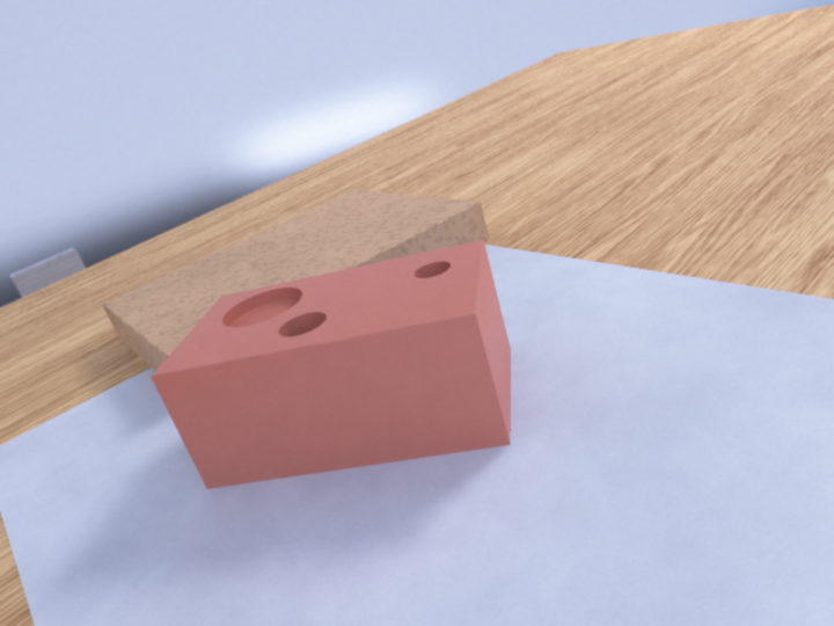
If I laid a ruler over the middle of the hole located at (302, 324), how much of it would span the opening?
about 1.8 cm
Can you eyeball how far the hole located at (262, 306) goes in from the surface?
about 0.5 cm
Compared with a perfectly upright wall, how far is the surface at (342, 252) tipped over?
about 90 deg
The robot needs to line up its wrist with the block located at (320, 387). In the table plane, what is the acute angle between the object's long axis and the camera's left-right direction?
about 7 deg
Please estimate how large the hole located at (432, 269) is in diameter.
about 1.4 cm
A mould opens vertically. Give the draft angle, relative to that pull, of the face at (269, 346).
about 90 deg
